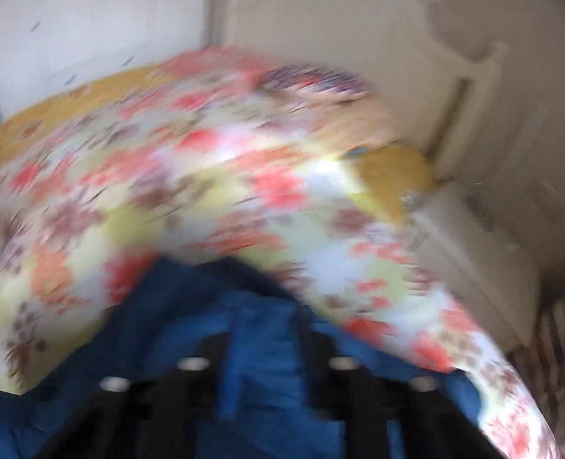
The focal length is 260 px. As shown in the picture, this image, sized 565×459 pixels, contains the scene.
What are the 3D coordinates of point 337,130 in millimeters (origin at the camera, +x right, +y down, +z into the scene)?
(162, -287, 720)

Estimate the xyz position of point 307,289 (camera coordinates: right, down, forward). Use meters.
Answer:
(0.027, 0.064, 0.276)

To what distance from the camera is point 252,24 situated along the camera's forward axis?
121.2 cm

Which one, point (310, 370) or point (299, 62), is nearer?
point (310, 370)

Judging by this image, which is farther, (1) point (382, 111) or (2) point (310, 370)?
(1) point (382, 111)

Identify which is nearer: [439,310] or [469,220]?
[439,310]

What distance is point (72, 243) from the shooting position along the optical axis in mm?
234

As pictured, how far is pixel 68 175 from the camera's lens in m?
0.269

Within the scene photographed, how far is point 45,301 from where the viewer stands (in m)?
0.201

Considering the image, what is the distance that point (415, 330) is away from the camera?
0.263m

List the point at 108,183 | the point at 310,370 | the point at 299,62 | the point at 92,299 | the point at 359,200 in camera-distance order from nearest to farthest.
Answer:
the point at 310,370 → the point at 92,299 → the point at 108,183 → the point at 359,200 → the point at 299,62

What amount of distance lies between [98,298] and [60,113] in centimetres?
113.3

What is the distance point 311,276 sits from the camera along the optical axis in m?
0.288

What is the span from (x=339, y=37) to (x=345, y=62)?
0.398 ft

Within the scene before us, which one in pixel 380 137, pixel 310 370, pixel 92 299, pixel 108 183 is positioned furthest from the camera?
pixel 380 137

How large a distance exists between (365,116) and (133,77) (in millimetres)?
1147

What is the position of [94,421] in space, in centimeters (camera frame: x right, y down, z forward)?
(-5.2, 5.2, 4.4)

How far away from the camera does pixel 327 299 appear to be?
273 millimetres

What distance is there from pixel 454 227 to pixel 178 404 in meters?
0.786

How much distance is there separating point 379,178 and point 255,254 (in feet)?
1.863

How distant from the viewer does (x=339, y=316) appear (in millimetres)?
262

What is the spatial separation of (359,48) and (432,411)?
1.172m

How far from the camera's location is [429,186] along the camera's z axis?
0.766m
